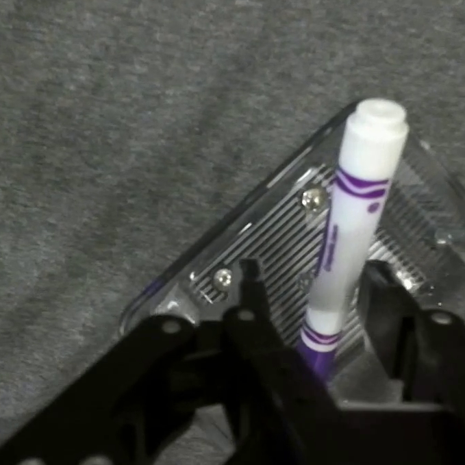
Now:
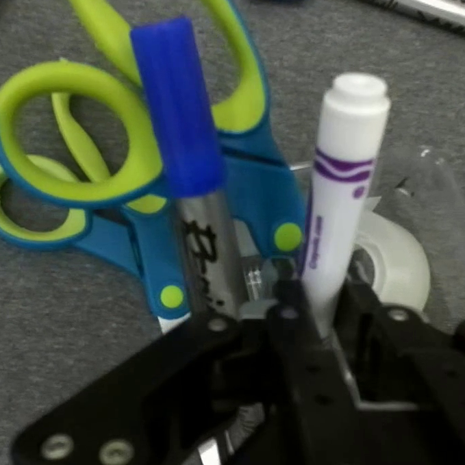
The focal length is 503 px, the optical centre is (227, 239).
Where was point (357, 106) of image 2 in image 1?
moved
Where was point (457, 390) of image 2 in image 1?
on the gripper
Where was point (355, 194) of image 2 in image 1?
moved
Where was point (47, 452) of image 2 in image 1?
on the gripper
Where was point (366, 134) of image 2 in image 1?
moved
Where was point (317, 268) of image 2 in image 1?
moved
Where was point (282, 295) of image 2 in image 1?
on the gripper
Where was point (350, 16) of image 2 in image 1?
out of view
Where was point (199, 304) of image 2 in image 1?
moved
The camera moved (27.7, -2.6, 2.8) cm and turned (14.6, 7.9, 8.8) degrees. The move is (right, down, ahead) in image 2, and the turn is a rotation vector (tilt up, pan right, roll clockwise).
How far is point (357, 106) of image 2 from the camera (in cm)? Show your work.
Match in image 1: it moved, so can't triangulate
Estimated depth ≈ 10.5 cm
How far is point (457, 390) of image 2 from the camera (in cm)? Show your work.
Match in image 1: it moves with the camera, so can't triangulate
Estimated depth ≈ 9.2 cm
